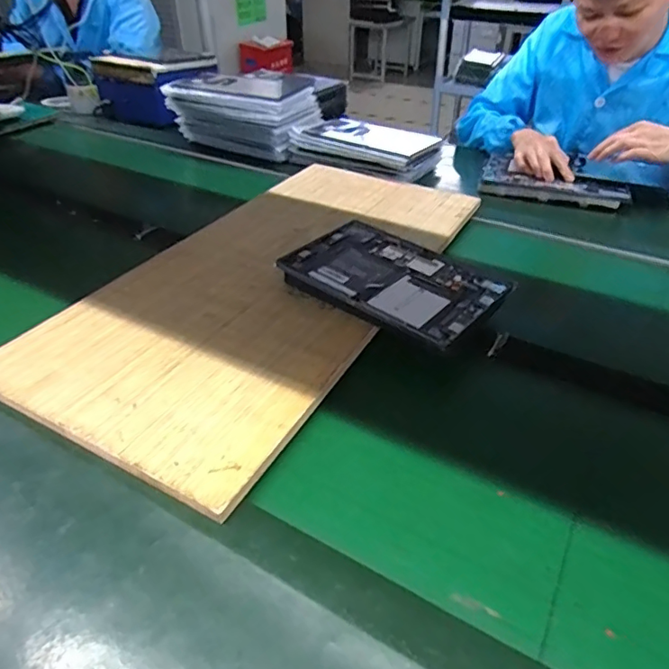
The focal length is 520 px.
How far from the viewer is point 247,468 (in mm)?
451

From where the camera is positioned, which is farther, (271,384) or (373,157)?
(373,157)

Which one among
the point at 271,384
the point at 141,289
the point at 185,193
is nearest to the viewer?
the point at 271,384

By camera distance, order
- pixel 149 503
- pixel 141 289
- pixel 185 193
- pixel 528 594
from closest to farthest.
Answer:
pixel 528 594 < pixel 149 503 < pixel 141 289 < pixel 185 193

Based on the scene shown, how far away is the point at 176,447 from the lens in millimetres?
467

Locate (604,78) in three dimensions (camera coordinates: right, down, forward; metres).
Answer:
(0.533, -0.505, 1.016)

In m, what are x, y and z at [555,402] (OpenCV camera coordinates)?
(0.255, 0.079, 0.601)

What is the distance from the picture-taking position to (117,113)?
4.388ft

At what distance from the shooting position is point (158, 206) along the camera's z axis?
1.214 meters

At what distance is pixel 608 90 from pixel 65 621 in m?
1.181

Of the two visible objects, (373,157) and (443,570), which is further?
(373,157)

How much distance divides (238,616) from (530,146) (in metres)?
0.939

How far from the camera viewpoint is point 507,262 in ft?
2.779

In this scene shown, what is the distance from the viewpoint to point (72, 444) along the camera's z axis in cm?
48.9

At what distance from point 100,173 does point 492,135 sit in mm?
893

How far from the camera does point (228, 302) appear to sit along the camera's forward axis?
648 mm

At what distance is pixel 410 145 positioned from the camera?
1118mm

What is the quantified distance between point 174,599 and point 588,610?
0.302 m

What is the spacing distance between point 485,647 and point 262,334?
14.55 inches

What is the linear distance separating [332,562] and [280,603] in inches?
1.92

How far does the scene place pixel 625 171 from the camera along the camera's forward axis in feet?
3.403

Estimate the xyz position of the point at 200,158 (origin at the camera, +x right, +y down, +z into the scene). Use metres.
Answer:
(-0.300, -0.394, 1.156)

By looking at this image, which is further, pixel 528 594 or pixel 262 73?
pixel 262 73
